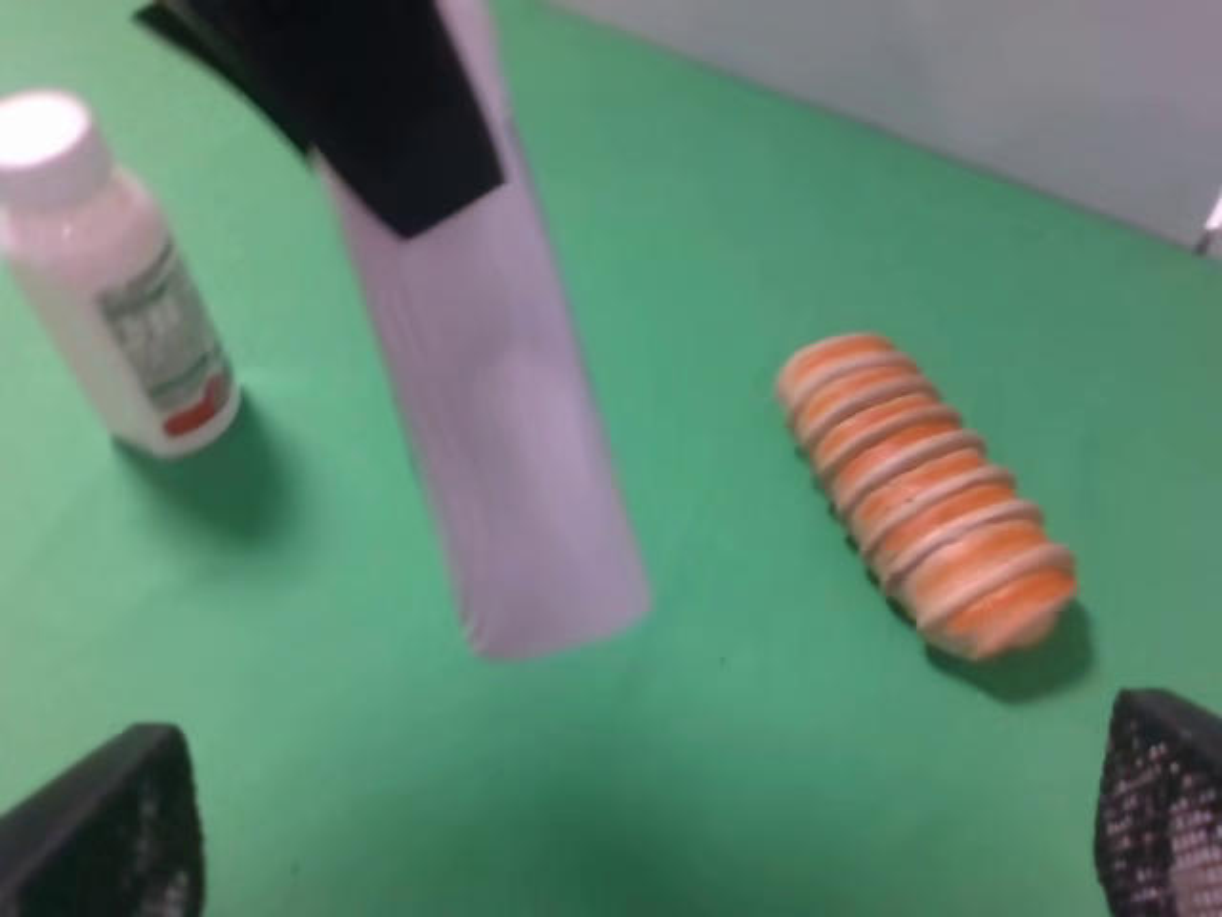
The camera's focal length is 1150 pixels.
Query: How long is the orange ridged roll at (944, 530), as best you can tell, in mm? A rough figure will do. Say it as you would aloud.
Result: One hundred thirty-nine millimetres
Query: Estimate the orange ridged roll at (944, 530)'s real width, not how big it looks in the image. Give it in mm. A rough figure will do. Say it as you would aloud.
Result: Sixty-one millimetres
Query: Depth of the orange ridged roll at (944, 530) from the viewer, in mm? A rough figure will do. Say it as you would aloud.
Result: Four hundred millimetres
